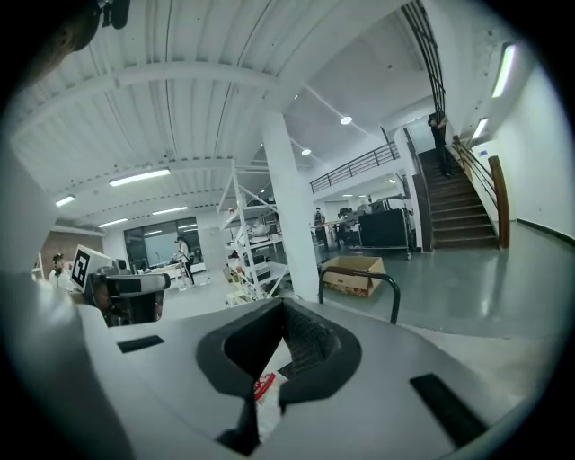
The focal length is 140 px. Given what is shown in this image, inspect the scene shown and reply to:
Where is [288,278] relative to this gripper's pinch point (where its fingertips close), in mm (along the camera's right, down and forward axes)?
(82, 657, 2005)

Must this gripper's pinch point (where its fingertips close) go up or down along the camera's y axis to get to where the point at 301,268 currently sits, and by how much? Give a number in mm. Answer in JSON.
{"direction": "down", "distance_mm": 332}

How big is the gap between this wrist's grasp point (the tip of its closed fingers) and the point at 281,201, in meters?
1.444

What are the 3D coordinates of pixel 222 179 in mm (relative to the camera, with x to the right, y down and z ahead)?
(-1792, -1583, 3597)

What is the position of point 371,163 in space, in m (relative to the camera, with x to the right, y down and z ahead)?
(4.188, -3.391, 5.436)

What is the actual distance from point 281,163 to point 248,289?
6.742 ft

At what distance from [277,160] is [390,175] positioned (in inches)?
251.82

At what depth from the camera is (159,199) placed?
130.57 inches

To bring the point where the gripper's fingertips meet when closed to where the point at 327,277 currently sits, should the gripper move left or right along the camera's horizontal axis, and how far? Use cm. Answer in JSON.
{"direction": "right", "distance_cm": 53.9}

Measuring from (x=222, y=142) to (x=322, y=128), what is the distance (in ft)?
17.323

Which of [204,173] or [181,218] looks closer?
[204,173]

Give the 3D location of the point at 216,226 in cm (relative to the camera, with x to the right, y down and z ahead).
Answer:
(-298.2, -30.1, 559.6)

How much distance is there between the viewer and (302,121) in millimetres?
4647

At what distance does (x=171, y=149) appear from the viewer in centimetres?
173.7

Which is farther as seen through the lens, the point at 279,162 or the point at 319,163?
the point at 319,163

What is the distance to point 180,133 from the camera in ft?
4.915

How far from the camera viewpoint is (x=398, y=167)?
14.340 feet

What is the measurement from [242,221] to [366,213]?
2.989 m

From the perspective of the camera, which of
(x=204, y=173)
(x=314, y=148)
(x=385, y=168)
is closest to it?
(x=204, y=173)

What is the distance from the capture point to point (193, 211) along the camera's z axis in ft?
17.329

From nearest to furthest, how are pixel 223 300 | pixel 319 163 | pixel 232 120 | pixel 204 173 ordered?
1. pixel 232 120
2. pixel 223 300
3. pixel 204 173
4. pixel 319 163

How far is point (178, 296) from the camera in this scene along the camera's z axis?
115.36 inches

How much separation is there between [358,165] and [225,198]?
671.4cm

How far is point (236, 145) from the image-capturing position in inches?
91.11

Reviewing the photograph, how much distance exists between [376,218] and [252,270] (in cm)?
211.5

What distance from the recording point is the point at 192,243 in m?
5.323
